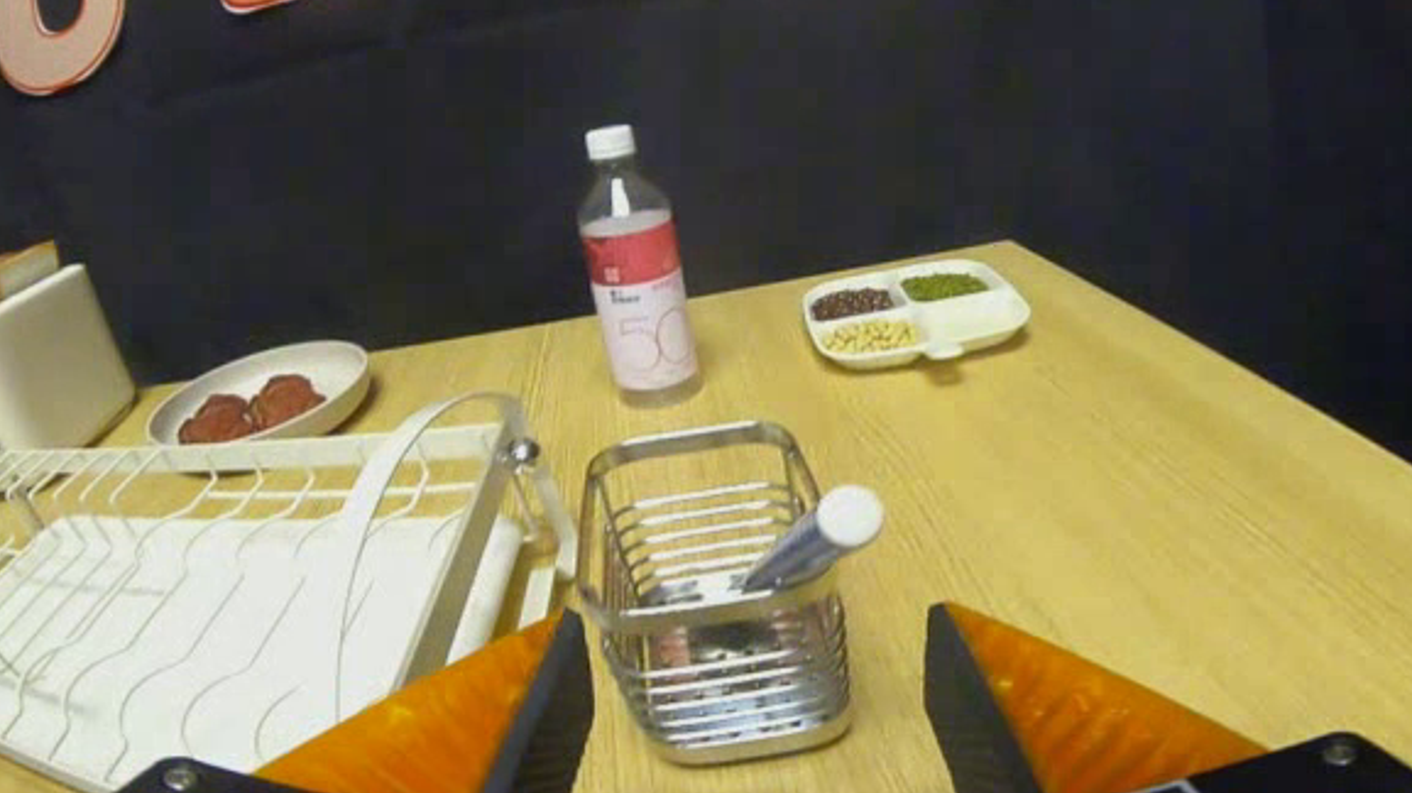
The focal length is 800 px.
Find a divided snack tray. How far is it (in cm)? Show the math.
Position in the image: (916, 314)
Opposite edges: (807, 327), (1025, 299)
Size in pixels = √((1025 − 807)² + (327 − 299)²) = 220 px
Actual size ≈ 15.1 cm
Distance from the camera = focal length × actual size ÷ size in pixels = 800 × 15.1 ÷ 220 = 54.9 cm
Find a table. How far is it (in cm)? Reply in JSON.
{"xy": [1234, 559], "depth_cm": 26.0}
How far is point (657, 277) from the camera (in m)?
0.462
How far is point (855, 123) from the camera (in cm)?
72.4
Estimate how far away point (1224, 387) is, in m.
0.393
